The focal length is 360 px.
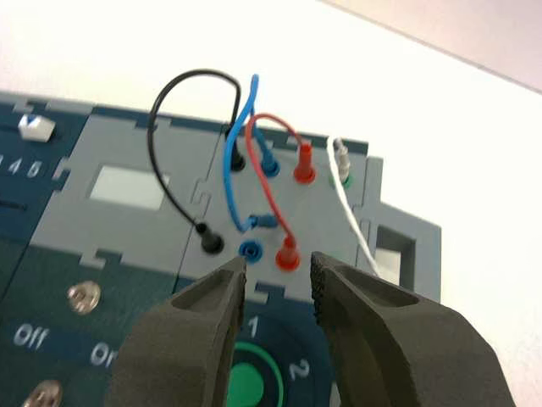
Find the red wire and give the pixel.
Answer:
(250, 134)

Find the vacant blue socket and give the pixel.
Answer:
(249, 249)

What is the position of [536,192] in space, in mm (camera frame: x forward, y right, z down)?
(311, 225, -9)

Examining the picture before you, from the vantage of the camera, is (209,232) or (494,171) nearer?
(209,232)

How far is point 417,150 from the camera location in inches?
13.04

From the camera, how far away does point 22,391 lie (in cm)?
18.3

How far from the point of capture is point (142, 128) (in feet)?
0.811

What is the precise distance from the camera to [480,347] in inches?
2.90

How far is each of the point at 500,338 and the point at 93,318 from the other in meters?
0.277

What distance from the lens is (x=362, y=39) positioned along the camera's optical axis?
38.8cm

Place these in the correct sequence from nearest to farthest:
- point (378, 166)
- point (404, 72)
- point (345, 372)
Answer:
point (345, 372)
point (378, 166)
point (404, 72)

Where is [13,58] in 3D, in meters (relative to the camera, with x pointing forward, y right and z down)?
(0.399, -0.296, -0.167)

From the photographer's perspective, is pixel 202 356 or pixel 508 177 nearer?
pixel 202 356

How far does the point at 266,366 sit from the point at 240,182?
0.358 ft

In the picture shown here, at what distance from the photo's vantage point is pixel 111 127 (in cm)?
24.9

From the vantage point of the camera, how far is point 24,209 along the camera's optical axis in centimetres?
22.5

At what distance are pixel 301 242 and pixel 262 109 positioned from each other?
0.187 metres

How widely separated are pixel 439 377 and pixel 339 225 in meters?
0.145

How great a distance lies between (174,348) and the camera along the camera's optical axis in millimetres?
71
